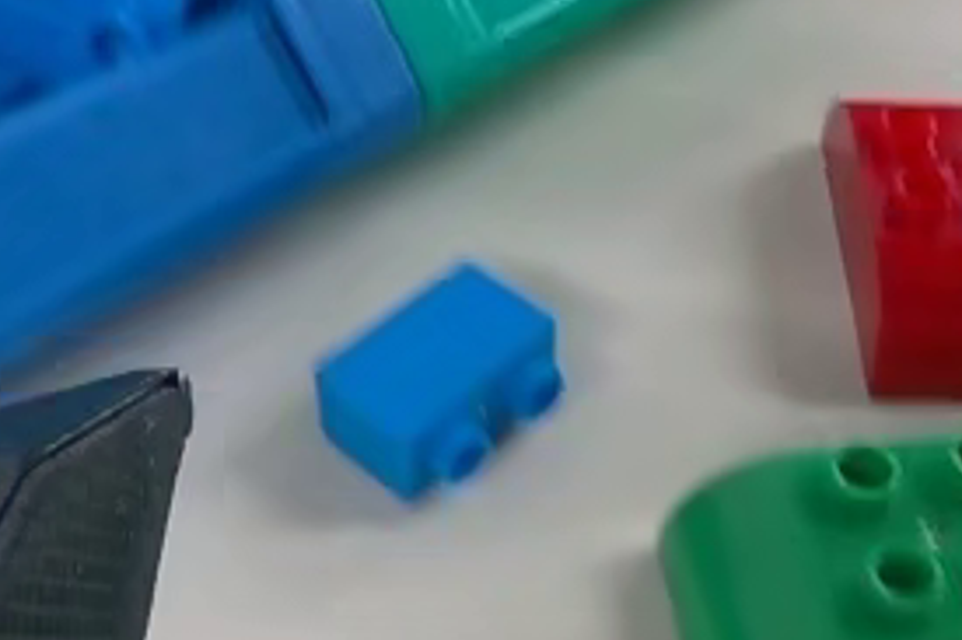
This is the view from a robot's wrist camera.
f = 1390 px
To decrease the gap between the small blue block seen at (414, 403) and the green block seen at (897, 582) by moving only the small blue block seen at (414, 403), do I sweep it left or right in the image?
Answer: right
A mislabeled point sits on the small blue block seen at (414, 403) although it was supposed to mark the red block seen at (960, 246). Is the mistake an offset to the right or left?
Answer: left
